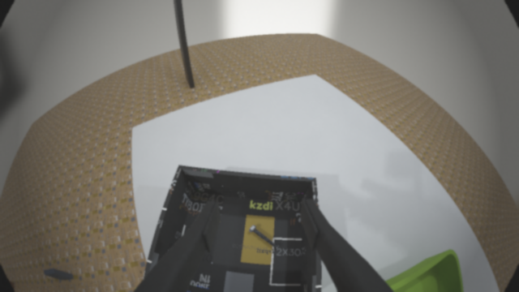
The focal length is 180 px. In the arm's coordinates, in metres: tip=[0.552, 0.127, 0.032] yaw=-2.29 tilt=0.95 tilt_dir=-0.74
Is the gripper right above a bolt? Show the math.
Bolt: pixel (263, 236)
Spot straight below the gripper: (257, 246)
Error right in the picture: about 0.008 m
Error up in the picture: about 0.011 m
Picture right, in the arm's axes = (cos(yaw), sin(yaw)) = (cos(-2.29), sin(-2.29)) = (-0.659, -0.752)
Picture up, in the arm's axes = (-sin(yaw), cos(yaw)) = (0.752, -0.659)
Move = error right * picture right + error up * picture up = 0.008 * (-0.659, -0.752) + 0.011 * (0.752, -0.659) = (0.003, -0.013) m
New position = tip + move = (0.552, 0.127) + (0.003, -0.013) = (0.555, 0.114) m
Length of the move = sqrt(0.003^2 + (-0.013)^2) = 0.013 m
Lined up (within 0.02 m)? 0.013 < 0.02, so yes
